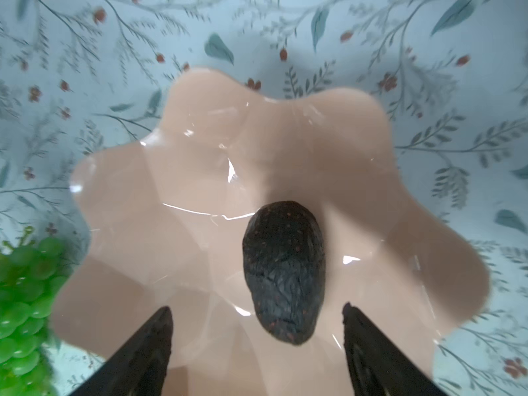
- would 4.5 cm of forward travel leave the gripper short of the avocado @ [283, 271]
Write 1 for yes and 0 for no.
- 0
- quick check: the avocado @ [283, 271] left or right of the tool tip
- right
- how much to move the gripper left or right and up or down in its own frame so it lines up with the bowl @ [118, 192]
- left 9.7 cm / up 2.2 cm
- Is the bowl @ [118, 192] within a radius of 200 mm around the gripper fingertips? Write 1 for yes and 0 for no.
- 1
